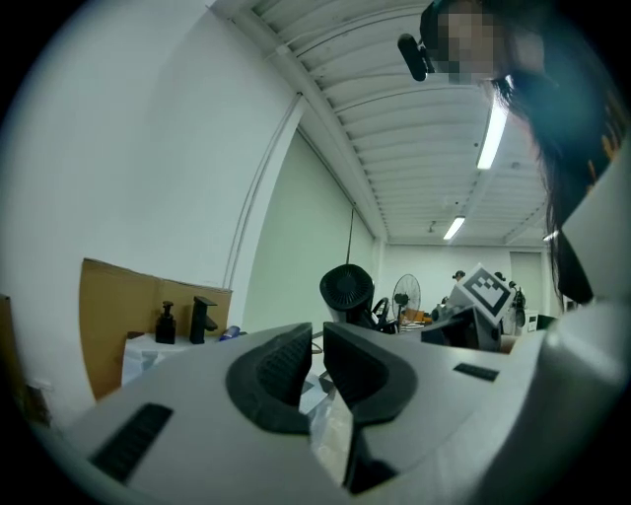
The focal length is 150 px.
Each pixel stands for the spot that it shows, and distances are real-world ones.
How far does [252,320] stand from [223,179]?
0.930 m

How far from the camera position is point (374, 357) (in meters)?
0.061

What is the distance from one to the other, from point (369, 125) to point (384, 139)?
275 millimetres

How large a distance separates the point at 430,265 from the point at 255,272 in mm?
4490

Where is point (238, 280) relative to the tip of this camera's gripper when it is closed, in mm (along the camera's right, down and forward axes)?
(-379, 85, 543)

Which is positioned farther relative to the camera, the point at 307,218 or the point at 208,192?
the point at 307,218

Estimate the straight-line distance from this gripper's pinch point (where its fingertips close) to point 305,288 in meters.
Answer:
1.431

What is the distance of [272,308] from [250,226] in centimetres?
73.0

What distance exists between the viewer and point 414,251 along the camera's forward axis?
12.812 feet

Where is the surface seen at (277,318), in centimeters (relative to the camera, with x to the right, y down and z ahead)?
(-33.0, 56.9, 118.6)

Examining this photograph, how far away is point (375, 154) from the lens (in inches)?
70.30

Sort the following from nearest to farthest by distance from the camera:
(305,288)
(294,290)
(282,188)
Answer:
(282,188) < (294,290) < (305,288)

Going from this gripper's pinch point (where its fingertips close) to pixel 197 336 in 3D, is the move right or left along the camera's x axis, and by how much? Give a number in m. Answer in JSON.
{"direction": "left", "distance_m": 0.427}

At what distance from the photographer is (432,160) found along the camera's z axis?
5.141 feet

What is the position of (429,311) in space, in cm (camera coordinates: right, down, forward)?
(305.2, 161.3, 329.4)

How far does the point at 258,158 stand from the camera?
755mm

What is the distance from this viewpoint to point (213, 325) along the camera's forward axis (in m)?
0.378

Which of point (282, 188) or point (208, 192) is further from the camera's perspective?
point (282, 188)

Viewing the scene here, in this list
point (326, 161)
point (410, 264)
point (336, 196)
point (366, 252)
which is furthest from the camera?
point (410, 264)

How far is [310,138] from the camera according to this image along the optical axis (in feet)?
4.629

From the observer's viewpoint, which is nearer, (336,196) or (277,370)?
(277,370)

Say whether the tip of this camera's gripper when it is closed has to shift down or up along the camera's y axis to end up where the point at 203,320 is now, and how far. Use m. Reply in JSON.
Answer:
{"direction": "down", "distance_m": 0.185}

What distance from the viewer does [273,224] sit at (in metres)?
1.132

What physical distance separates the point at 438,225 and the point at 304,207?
11.759 ft

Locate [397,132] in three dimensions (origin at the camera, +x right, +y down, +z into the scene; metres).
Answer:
(0.978, -1.430, 1.370)

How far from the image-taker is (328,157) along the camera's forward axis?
1689 mm

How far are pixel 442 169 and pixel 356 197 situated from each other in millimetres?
1448
